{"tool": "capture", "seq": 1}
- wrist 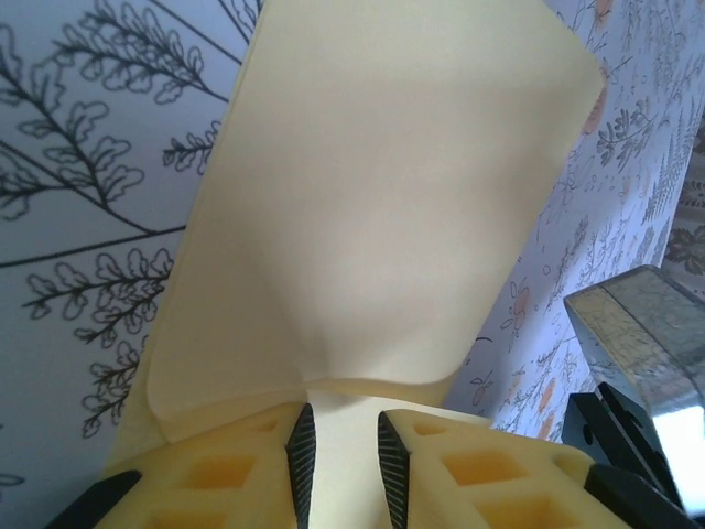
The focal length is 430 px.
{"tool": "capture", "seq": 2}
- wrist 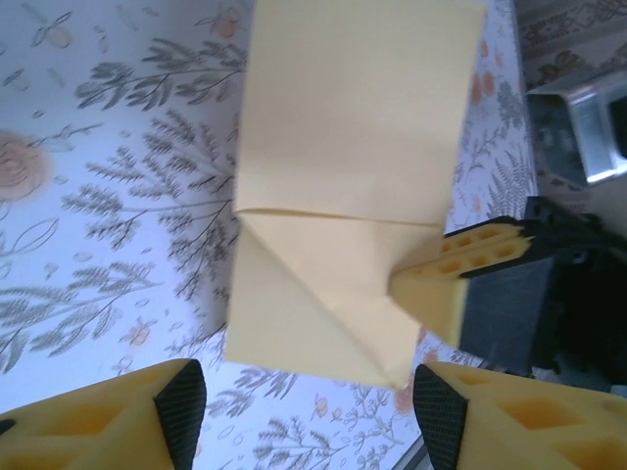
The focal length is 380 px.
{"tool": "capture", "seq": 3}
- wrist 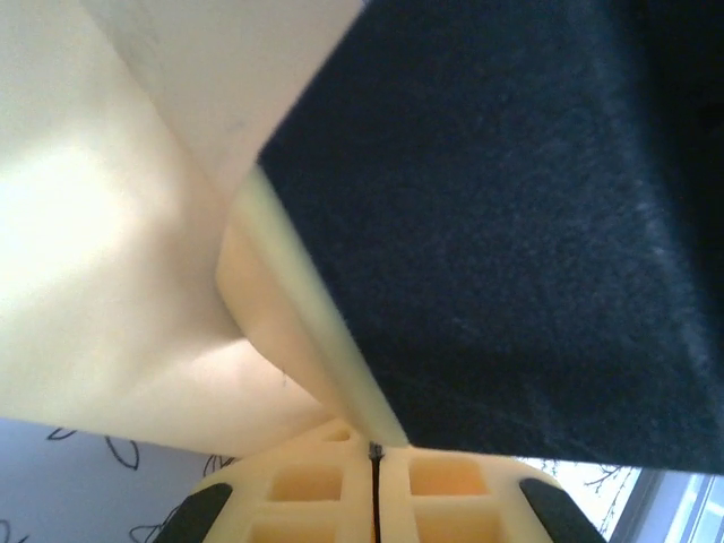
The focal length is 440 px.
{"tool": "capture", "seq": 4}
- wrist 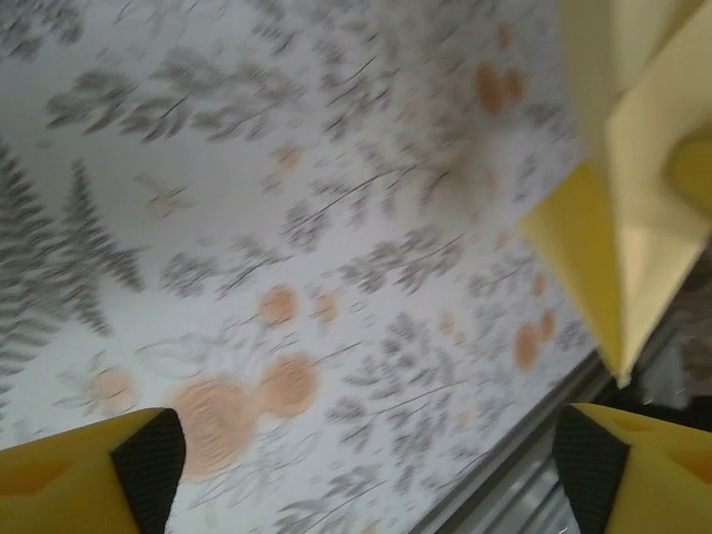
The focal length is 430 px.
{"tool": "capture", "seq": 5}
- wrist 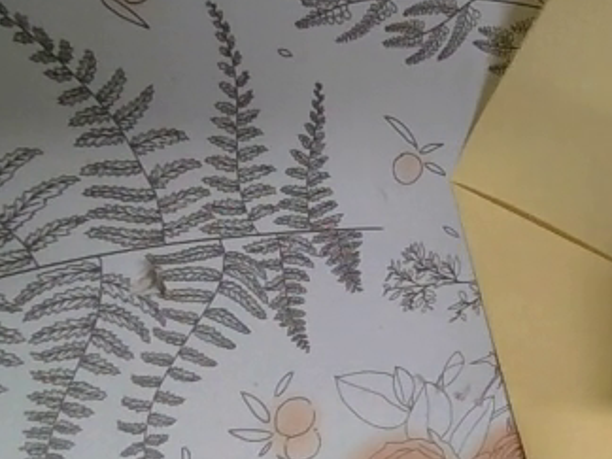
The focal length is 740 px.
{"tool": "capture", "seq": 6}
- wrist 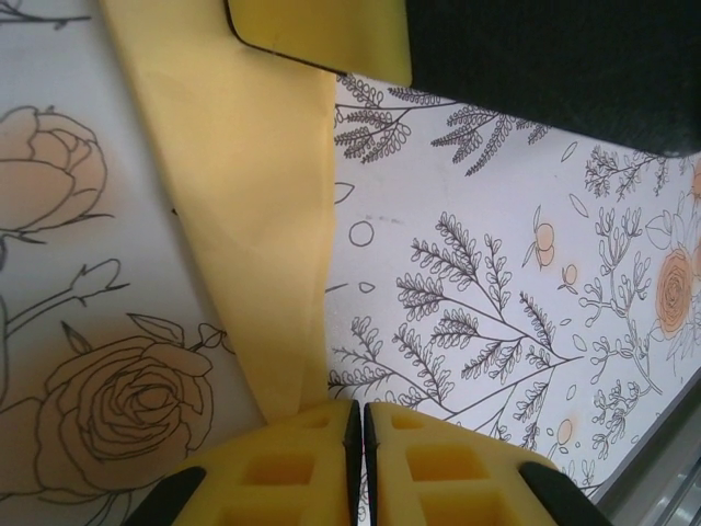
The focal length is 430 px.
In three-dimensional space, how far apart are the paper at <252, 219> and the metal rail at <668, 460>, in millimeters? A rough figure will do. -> ~247 millimetres
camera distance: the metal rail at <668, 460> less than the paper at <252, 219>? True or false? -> false
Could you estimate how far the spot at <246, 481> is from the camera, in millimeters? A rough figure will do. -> ~65 millimetres
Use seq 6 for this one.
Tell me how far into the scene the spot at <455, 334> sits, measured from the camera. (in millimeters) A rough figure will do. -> ~112 millimetres
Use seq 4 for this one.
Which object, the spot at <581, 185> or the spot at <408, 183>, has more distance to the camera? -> the spot at <408, 183>
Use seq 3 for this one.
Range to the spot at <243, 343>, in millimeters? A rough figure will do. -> ~81 millimetres
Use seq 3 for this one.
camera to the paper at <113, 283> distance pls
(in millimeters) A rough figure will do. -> ~69 millimetres
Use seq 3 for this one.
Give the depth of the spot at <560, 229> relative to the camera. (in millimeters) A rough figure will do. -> ~37 millimetres
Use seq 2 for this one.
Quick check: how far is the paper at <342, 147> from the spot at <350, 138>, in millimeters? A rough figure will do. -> ~5 millimetres
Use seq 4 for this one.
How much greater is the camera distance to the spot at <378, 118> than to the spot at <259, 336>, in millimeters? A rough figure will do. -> ~52 millimetres
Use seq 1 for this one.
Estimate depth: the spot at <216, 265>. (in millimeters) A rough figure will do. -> ~70 millimetres
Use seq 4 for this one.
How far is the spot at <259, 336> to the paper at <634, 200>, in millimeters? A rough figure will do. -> ~170 millimetres
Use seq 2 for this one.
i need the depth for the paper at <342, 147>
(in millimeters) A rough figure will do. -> ~169 millimetres
